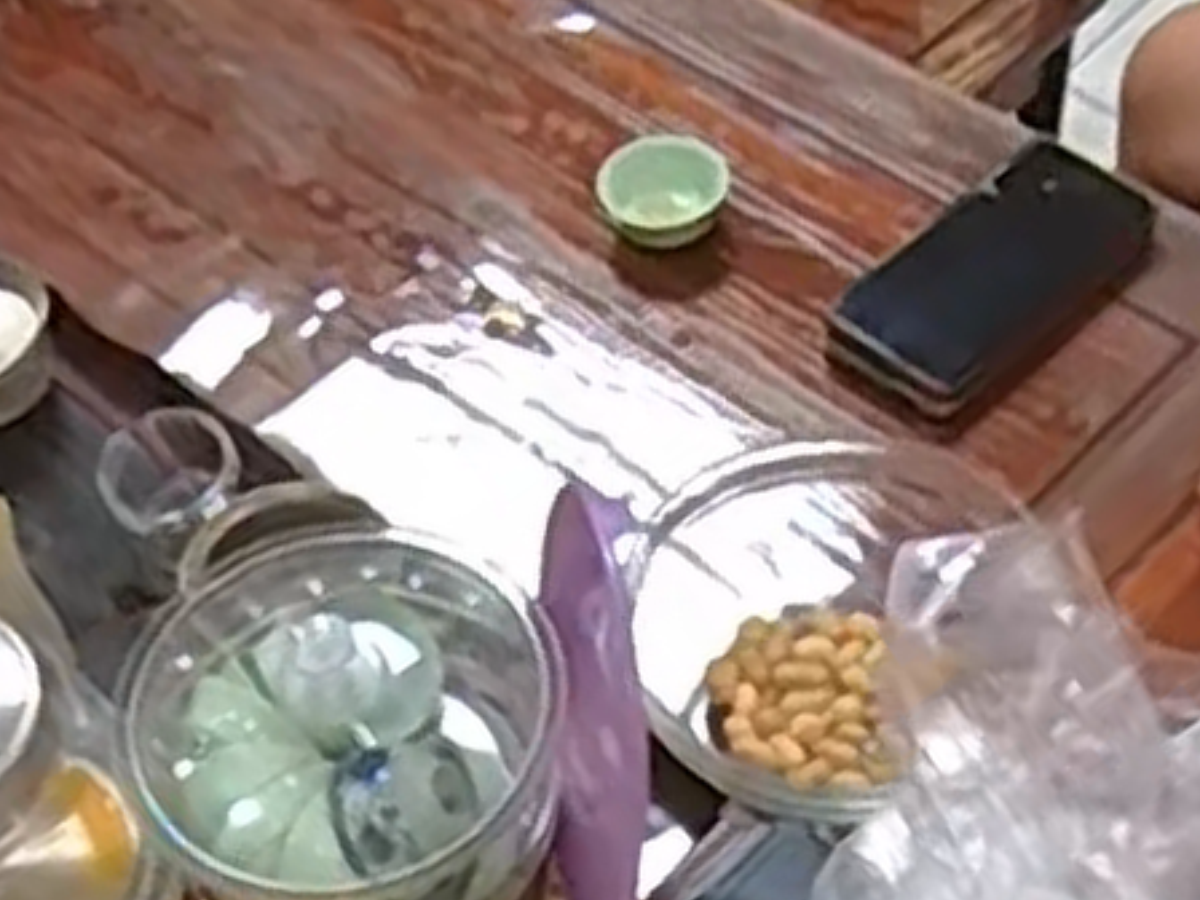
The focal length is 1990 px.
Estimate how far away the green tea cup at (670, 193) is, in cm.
95.9
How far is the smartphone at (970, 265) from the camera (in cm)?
91.9
